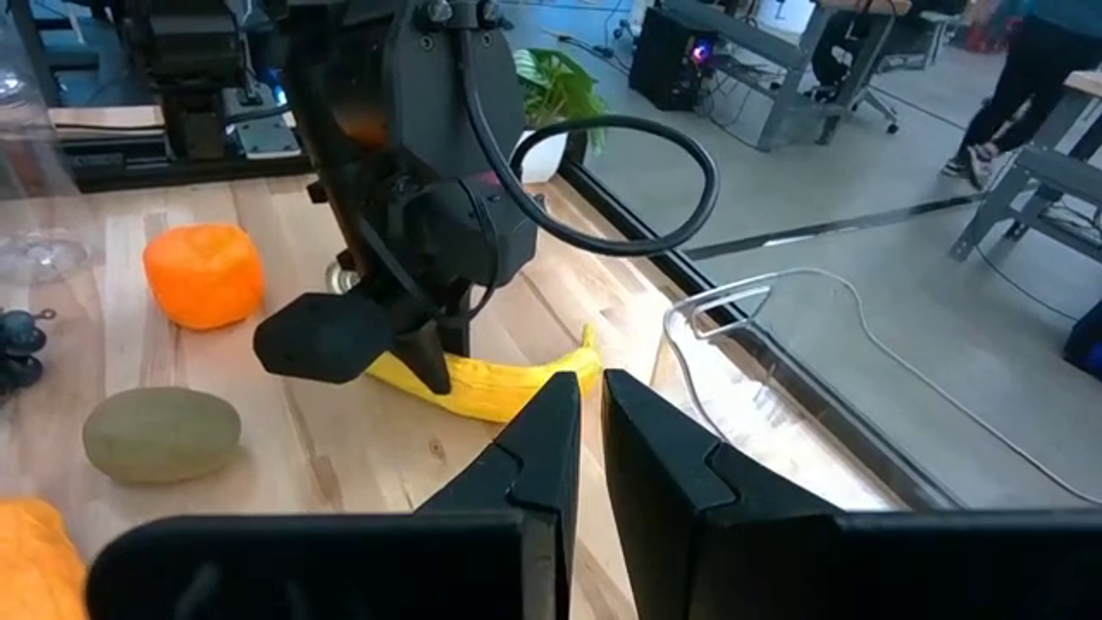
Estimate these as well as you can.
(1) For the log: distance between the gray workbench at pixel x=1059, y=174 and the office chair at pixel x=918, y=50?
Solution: ~1481 millimeters
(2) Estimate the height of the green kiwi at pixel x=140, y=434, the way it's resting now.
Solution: ~43 millimeters
